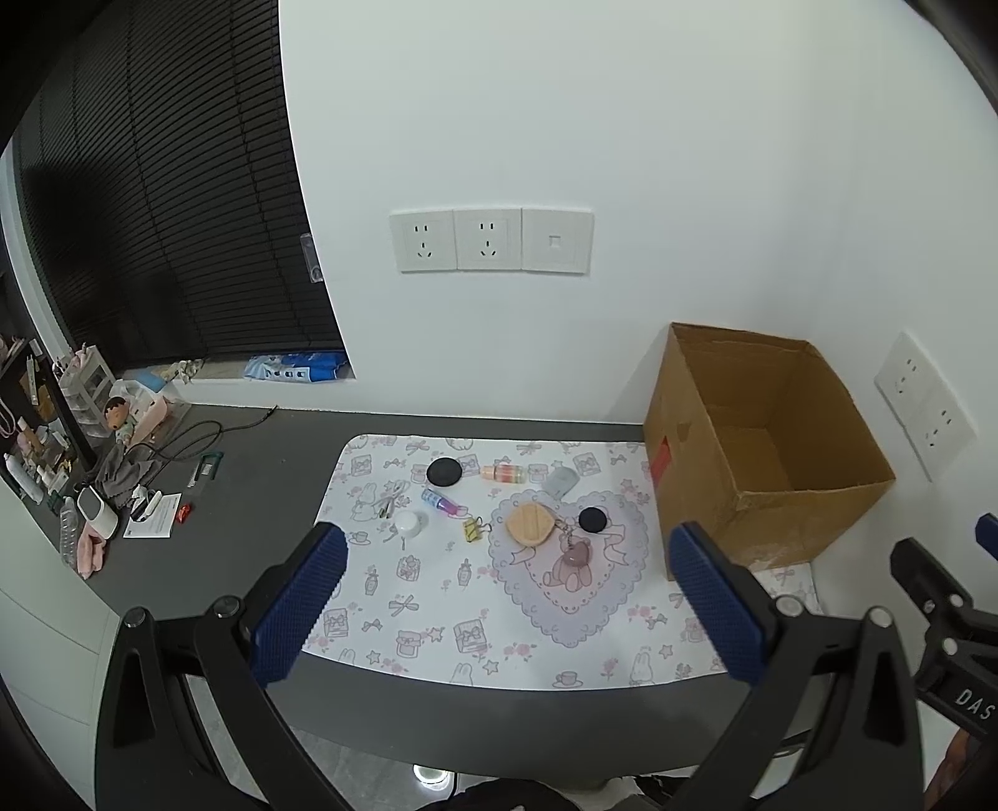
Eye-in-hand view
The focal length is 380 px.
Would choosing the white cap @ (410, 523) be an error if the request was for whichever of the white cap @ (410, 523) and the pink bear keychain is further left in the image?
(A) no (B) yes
A
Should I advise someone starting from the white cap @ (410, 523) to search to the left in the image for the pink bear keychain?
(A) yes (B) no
B
